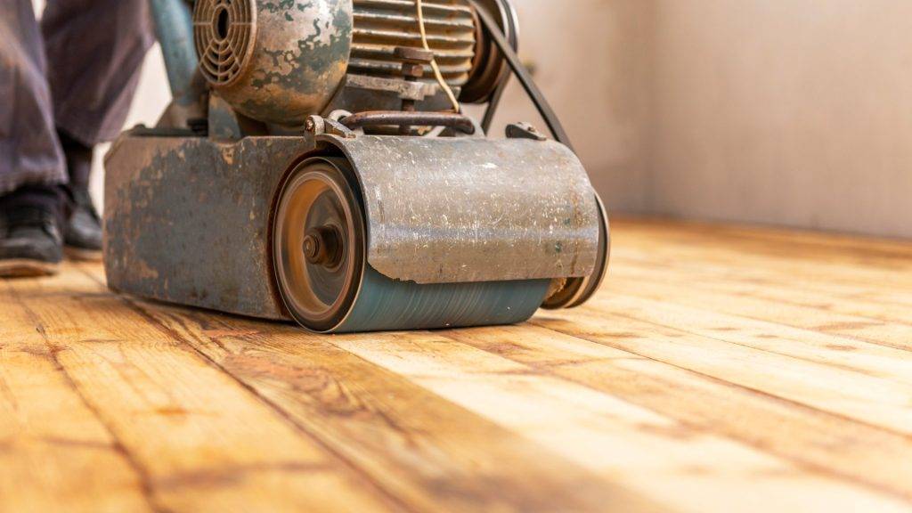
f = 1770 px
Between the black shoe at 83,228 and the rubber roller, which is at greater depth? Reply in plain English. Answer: The black shoe is deeper.
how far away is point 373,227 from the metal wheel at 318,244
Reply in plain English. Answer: About 9 cm.
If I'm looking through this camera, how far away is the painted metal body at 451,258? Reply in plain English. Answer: Roughly 158 cm.
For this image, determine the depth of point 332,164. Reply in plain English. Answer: It's roughly 159 cm from the lens.
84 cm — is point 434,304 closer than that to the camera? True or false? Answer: False.
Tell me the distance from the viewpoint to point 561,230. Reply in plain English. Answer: The camera is 164 cm from point 561,230.
